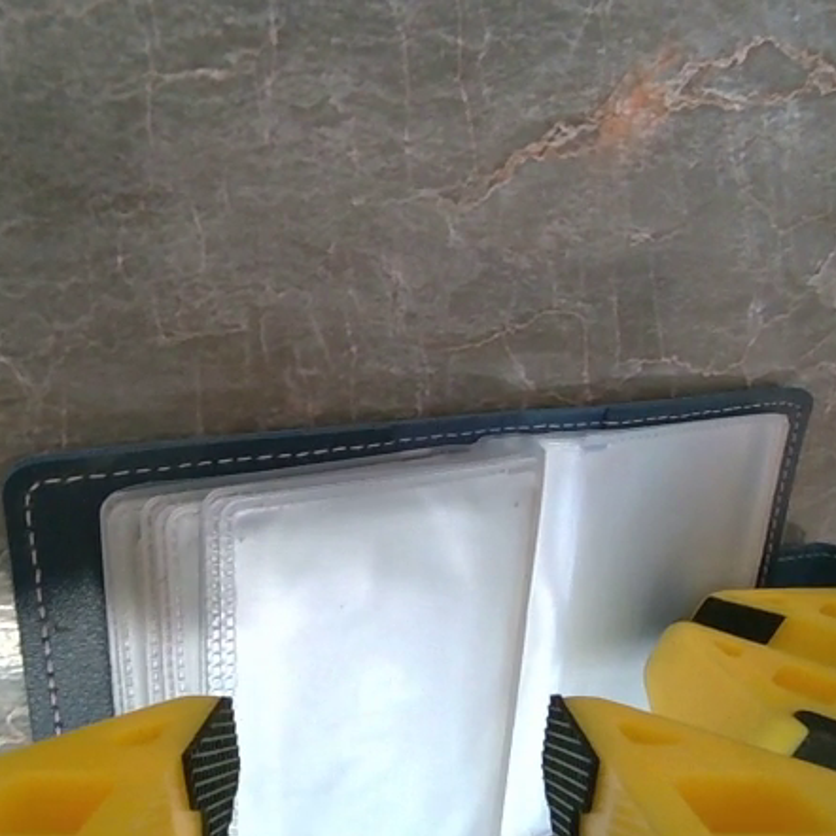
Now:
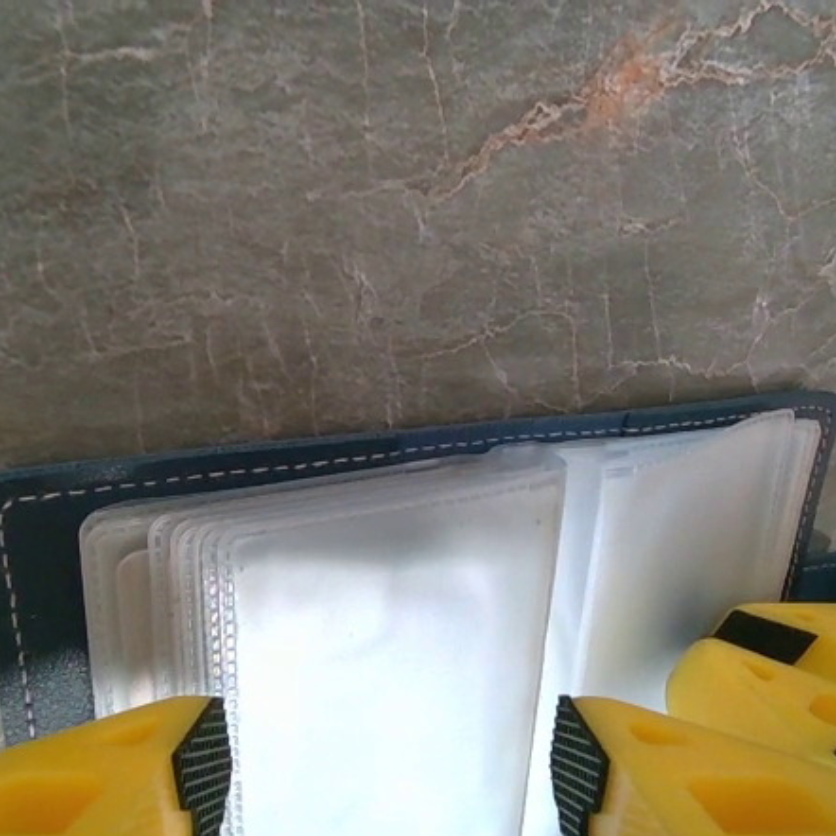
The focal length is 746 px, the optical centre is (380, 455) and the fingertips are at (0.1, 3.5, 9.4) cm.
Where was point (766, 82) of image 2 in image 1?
[760, 108]
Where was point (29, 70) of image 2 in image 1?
[120, 87]
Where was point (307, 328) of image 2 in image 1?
[348, 320]
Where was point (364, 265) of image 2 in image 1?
[400, 265]
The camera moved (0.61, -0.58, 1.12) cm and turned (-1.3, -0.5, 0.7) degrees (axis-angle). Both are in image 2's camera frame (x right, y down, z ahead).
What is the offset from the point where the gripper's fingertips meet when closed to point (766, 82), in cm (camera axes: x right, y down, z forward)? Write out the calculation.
In image 1: (760, 108)
Lens distortion: small
With the camera's turn undone = (760, 108) rotated by (1.3, 0.5, -0.7) degrees = (768, 81)
Parallax in x = 768 - 766 = 2 px, too small to triangulate
Depth by eye ≈ 12.3 cm
Right of the camera = (x - centre x) · depth / focal length = (766 - 380) · 12.3 / 746 = 6.4 cm
Down from the camera = (y - centre y) · depth / focal length = (82 - 455) · 12.3 / 746 = -6.2 cm
Offset = (right, down, depth) - fingertips = (6.4, -6.2, 12.3) - (0.1, 3.5, 9.4) = (6.3, -9.7, 2.9) cm
Between the fingers? no
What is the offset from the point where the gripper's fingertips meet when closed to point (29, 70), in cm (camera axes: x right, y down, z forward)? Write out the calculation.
In image 1: (120, 87)
Lens distortion: small
With the camera's turn undone = (120, 87) rotated by (1.3, 0.5, -0.7) degrees = (120, 70)
Parallax in x = 120 - 29 = 91 px
Pixels from centre = 120 - 380 = -260 px
Depth = (focal length · move right - pixels from centre · move ahead) / parallax = (746 · 0.61 - (-260) · 1.12) / 91 = (455.06 - (-291.2)) / 91 = 746.26 / 91 = 8.2 cm
Right of the camera = (x - centre x) · depth / focal length = (29 - 380) · 8.2 / 746 = -3.9 cm
Down from the camera = (y - centre y) · depth / focal length = (70 - 455) · 8.2 / 746 = -4.2 cm
Offset = (right, down, depth) - fingertips = (-3.9, -4.2, 8.2) - (0.1, 3.5, 9.4) = (-4.0, -7.7, -1.2) cm
Between the fingers? no
